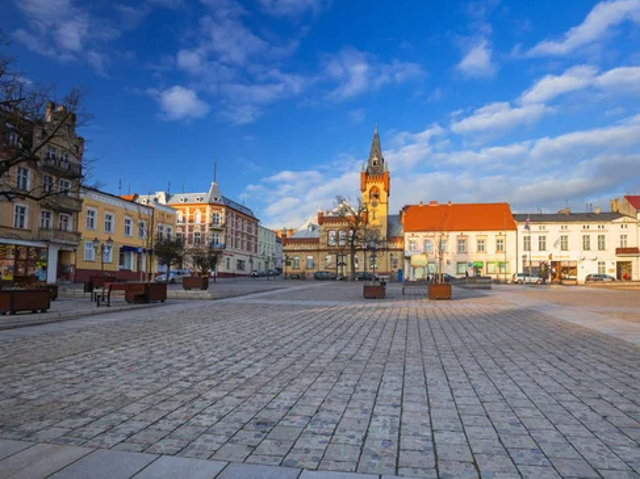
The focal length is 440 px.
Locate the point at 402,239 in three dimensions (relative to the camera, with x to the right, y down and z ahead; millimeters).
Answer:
(12496, 5, 65166)

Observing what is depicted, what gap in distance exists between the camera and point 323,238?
70733mm

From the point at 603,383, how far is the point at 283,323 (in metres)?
8.05

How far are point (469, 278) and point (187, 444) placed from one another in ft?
133

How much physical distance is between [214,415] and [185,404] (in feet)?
1.73

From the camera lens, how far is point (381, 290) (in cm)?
2284

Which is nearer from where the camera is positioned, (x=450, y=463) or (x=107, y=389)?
(x=450, y=463)

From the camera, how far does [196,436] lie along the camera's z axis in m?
3.94

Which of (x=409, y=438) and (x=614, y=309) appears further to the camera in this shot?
(x=614, y=309)

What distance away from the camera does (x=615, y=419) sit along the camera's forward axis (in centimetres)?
429

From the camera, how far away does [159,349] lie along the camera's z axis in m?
8.11

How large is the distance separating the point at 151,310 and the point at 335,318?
6.84m

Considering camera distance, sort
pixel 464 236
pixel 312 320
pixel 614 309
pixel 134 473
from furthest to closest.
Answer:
pixel 464 236 > pixel 614 309 > pixel 312 320 > pixel 134 473

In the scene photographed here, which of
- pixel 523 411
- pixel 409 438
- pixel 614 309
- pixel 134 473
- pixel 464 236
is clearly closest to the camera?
pixel 134 473

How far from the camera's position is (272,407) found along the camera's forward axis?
4.74 m

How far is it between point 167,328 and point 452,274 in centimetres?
5470

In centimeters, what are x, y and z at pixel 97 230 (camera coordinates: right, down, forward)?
(-2031, -84, 4117)

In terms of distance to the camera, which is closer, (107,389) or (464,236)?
(107,389)

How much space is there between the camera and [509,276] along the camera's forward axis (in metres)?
58.6

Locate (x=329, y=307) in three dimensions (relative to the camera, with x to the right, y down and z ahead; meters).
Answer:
(0.39, 2.71, 17.39)

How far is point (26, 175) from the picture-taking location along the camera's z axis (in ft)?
112

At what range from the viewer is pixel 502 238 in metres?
59.9

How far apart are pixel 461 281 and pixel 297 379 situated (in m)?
44.8
